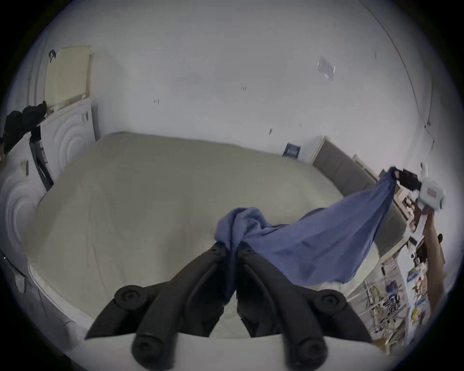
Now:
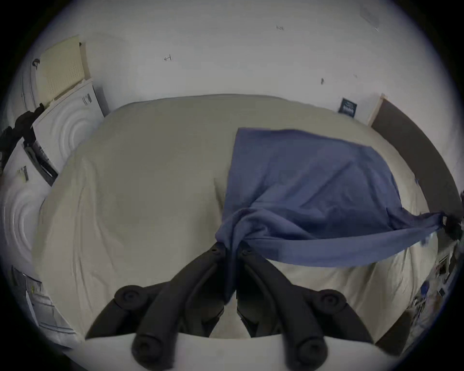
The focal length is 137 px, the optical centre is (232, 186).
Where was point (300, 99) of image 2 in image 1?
[252, 145]
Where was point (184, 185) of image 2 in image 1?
[168, 205]
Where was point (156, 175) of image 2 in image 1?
[152, 198]
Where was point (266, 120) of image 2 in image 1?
[219, 167]
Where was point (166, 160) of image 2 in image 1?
[157, 189]
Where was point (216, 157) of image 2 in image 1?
[186, 191]
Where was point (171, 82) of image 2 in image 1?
[156, 121]
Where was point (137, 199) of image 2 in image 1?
[142, 210]
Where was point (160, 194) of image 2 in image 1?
[155, 208]
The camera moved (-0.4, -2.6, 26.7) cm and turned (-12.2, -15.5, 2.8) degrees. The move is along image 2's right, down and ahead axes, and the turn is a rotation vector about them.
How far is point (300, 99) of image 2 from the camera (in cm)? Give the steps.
Match in image 1: (252, 145)
Lens distortion: too large to triangulate
Depth ≈ 71.7 cm
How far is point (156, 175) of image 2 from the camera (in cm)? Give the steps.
Match in image 1: (152, 198)
Lens distortion: too large to triangulate
Depth ≈ 27.7 cm
